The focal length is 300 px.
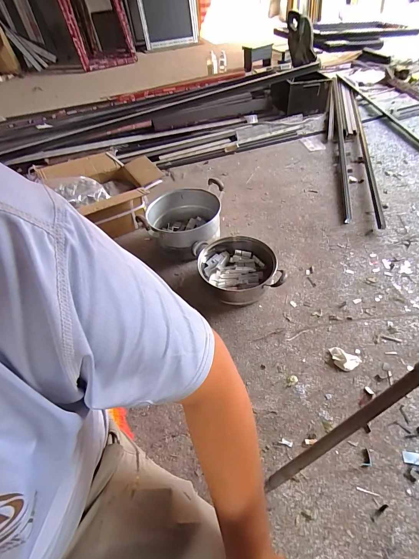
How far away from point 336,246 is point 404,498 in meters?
0.814

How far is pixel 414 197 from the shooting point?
136.3cm

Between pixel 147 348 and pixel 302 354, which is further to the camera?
pixel 302 354

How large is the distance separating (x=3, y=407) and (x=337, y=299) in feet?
3.248

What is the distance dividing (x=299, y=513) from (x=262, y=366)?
0.337 m

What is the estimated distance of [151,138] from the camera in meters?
1.995

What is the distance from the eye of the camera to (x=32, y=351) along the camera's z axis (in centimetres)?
16.9

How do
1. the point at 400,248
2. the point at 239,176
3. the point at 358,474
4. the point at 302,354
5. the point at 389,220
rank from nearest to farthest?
the point at 358,474, the point at 302,354, the point at 400,248, the point at 389,220, the point at 239,176

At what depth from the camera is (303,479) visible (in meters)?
0.671

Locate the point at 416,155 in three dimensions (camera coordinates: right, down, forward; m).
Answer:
(1.140, -0.683, 1.632)

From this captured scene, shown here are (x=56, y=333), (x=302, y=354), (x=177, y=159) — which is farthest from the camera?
(x=177, y=159)

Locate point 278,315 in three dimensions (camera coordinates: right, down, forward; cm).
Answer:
(22.8, 11.9, 97.7)

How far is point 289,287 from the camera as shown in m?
1.046

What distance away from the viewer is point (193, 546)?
380 millimetres

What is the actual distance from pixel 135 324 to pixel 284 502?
0.658 metres

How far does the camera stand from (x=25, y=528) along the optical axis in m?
0.215

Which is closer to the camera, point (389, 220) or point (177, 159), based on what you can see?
point (389, 220)

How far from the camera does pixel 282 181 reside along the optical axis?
156.0 centimetres

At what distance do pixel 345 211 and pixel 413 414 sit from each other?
2.797 ft

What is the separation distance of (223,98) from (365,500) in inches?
92.85

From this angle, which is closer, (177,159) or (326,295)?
(326,295)

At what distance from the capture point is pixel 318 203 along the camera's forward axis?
1.384 metres

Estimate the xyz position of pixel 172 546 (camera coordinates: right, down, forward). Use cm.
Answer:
(-4.7, 33.5, 37.1)
